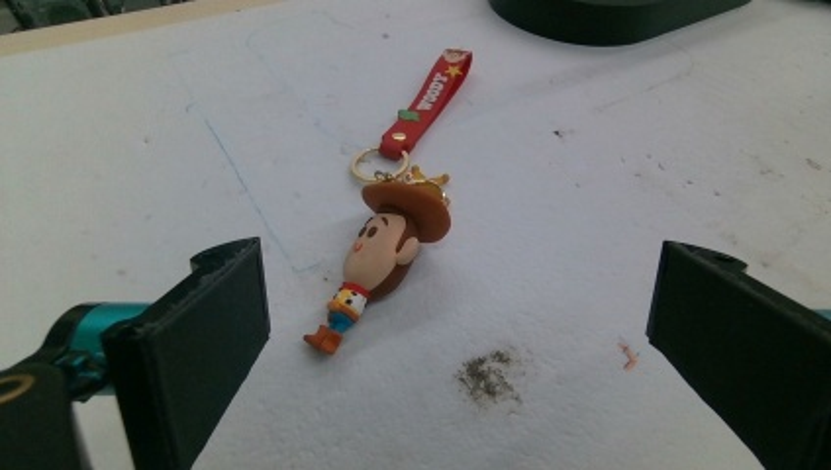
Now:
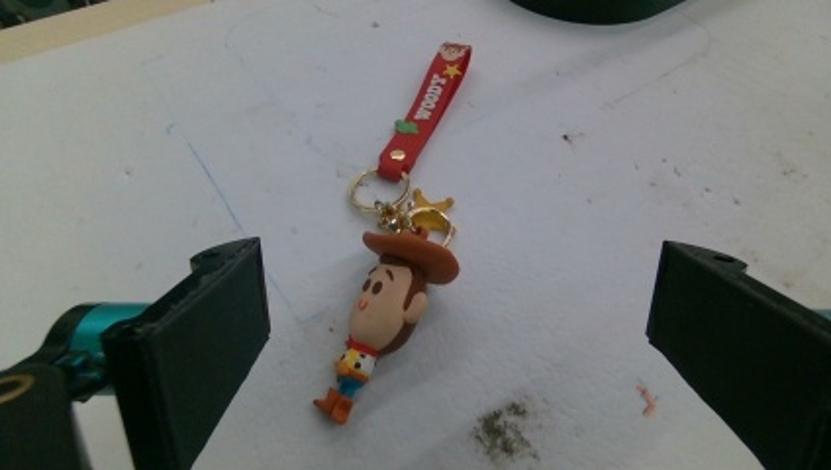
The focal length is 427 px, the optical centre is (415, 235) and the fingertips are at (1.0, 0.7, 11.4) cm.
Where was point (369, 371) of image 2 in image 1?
[359, 309]
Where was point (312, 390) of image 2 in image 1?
[303, 329]
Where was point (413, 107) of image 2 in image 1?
[416, 99]
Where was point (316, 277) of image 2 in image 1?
[315, 234]
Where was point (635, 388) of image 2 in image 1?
[617, 345]
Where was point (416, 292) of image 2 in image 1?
[409, 237]
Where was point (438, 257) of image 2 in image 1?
[431, 208]
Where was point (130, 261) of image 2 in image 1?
[141, 212]
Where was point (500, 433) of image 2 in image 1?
[484, 377]
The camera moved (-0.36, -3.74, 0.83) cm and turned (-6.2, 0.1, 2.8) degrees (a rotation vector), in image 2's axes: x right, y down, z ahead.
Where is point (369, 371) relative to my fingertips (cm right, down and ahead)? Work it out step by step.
Same point in image 1: (359, 309)
Lens distortion: small
Without the rotation = (359, 309) rotated by (6.2, -0.1, -2.8) degrees = (361, 265)
Disparity in y = 265 - 371 = -106 px
Pixels from centre = 265 - 235 = 30 px
Depth = (focal length × move down - pixels from centre × move ahead) / disparity = (427 × (-3.74) - 30 × 0.83) / (-106) = (-1596.98 - 24.9) / (-106) = -1621.88 / (-106) = 15.3 cm
Right of the camera = (x - centre x) × depth / focal length = (369 - 415) × 15.3 / 427 = -1.6 cm
Down from the camera = (y - centre y) × depth / focal length = (371 - 235) × 15.3 / 427 = 4.9 cm
From the fingertips = (right, down, depth) - fingertips = (-1.6, 4.9, 15.3) - (1.0, 0.7, 11.4) = (-2.6, 4.2, 3.9) cm
Between the fingers? no
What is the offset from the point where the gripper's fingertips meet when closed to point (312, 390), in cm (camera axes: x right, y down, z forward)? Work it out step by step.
Same point in image 1: (303, 329)
Lens distortion: small
Without the rotation = (303, 329) rotated by (6.2, -0.1, -2.8) degrees = (308, 287)
Disparity in y = 287 - 390 = -103 px
Pixels from centre = 287 - 235 = 52 px
Depth = (focal length × move down - pixels from centre × move ahead) / disparity = (427 × (-3.74) - 52 × 0.83) / (-103) = (-1596.98 - 43.16) / (-103) = -1640.14 / (-103) = 15.9 cm
Right of the camera = (x - centre x) × depth / focal length = (312 - 415) × 15.9 / 427 = -3.8 cm
Down from the camera = (y - centre y) × depth / focal length = (390 - 235) × 15.9 / 427 = 5.8 cm
From the fingertips = (right, down, depth) - fingertips = (-3.8, 5.8, 15.9) - (1.0, 0.7, 11.4) = (-4.8, 5.1, 4.5) cm
Between the fingers? no
